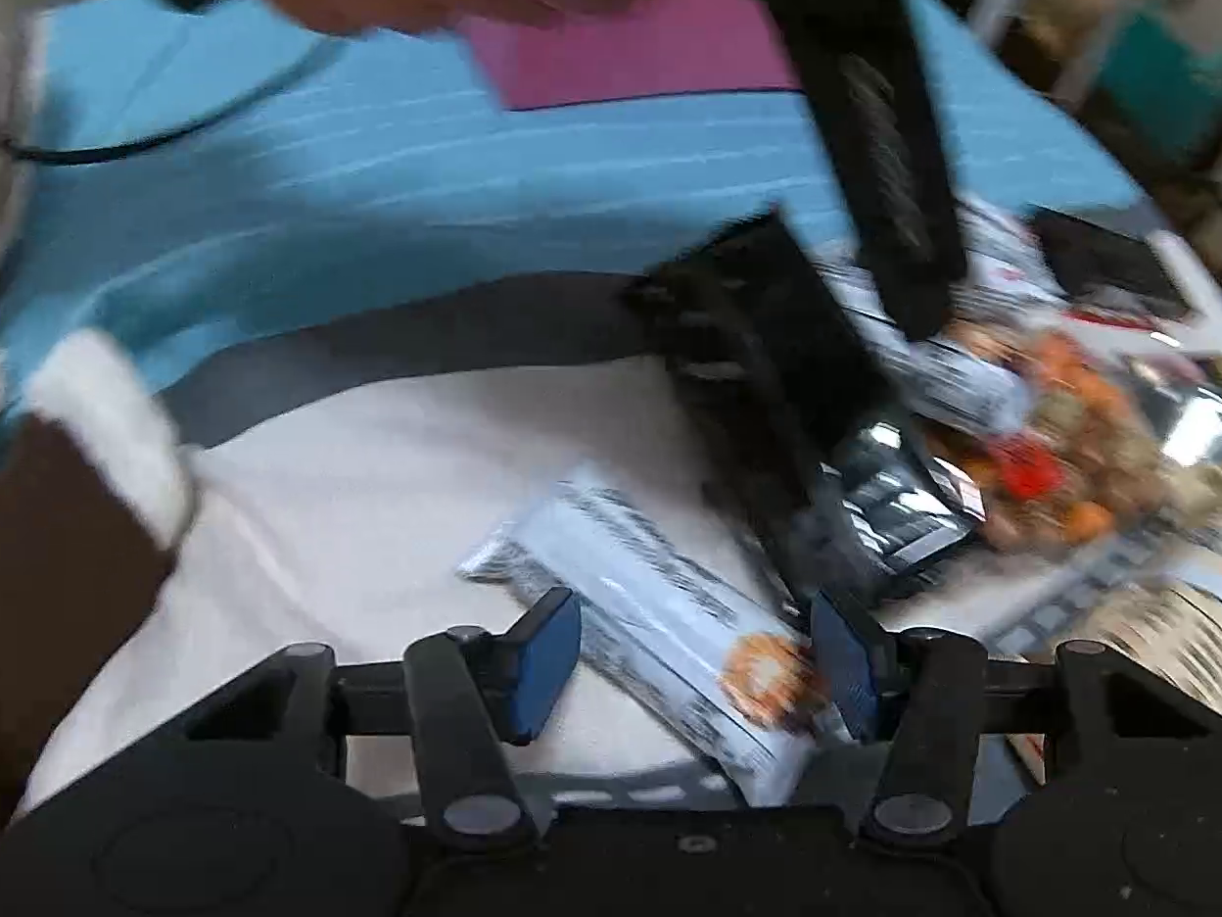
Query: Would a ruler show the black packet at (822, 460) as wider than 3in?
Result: Nope.
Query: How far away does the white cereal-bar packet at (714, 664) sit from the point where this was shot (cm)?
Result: 15.6
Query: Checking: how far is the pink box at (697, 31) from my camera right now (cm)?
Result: 29.7
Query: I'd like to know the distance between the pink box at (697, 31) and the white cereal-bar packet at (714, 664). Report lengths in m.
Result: 0.275
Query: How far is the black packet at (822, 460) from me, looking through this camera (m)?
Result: 0.187
